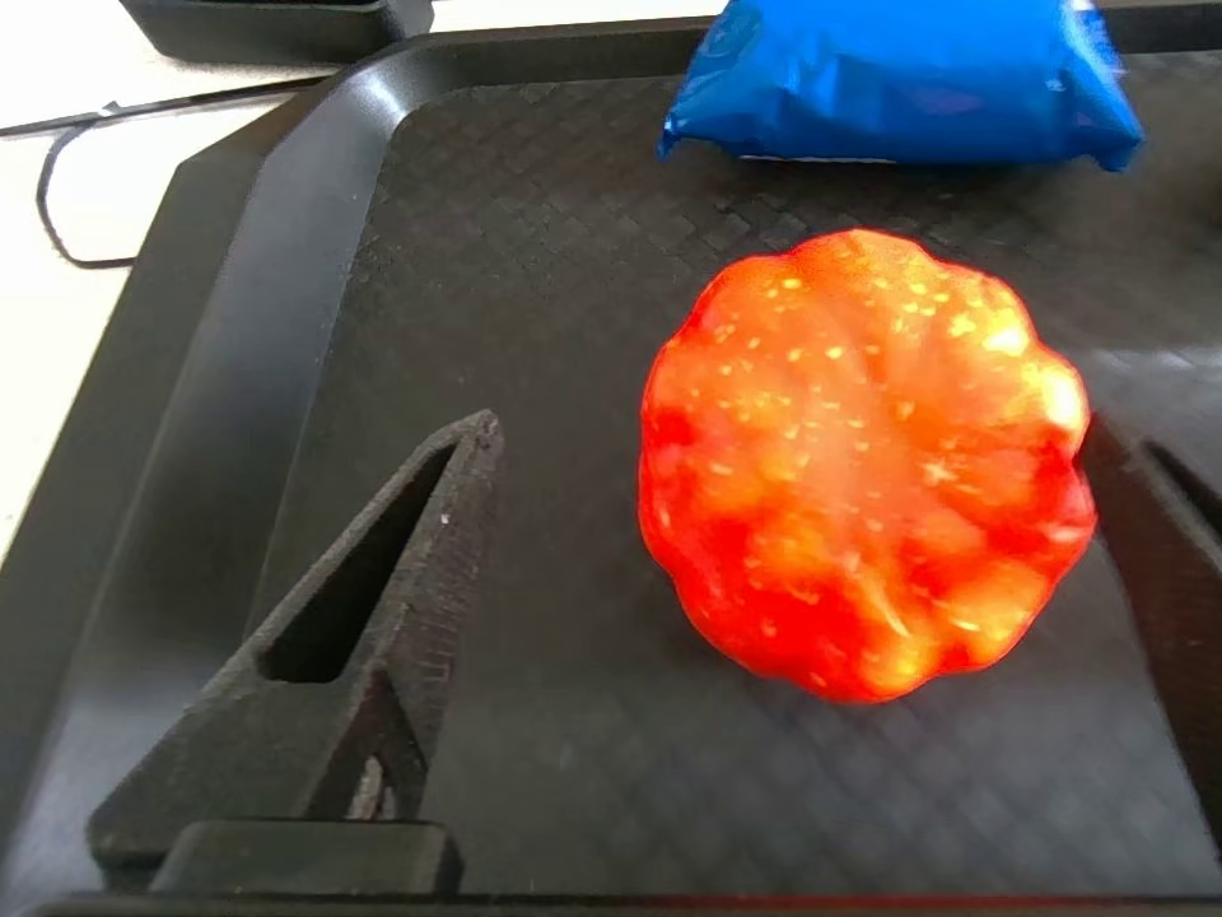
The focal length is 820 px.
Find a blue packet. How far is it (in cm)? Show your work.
Pixel: (895, 80)
Opposite edges: (687, 73), (1118, 85)
Apparent span = sqrt((1118 - 687)^2 + (85 - 73)^2) = 431 px
Physical span: about 11.1 cm
Distance = focal length * physical span / apparent span = 820 * 11.1 / 431 = 21.1 cm
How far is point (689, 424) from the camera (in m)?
0.132
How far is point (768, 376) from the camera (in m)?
0.132
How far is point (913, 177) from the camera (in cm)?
23.4
